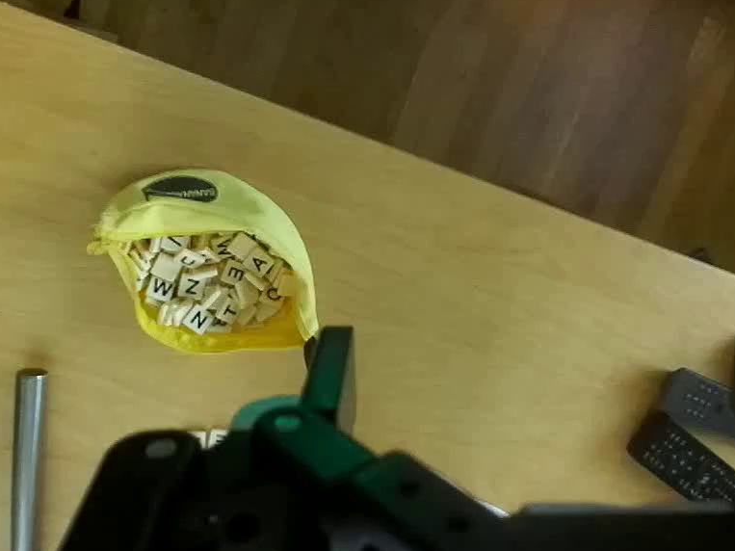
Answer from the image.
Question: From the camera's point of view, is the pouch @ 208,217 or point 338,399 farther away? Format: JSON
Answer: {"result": "pouch @ 208,217"}

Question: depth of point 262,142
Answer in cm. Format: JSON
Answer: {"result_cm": 55.3}

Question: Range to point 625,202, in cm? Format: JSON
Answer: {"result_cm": 142.5}

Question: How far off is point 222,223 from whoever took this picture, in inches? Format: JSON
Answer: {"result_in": 20.4}

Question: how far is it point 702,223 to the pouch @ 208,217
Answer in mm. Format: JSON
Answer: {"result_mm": 1262}

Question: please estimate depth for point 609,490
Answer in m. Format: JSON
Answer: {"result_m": 0.714}

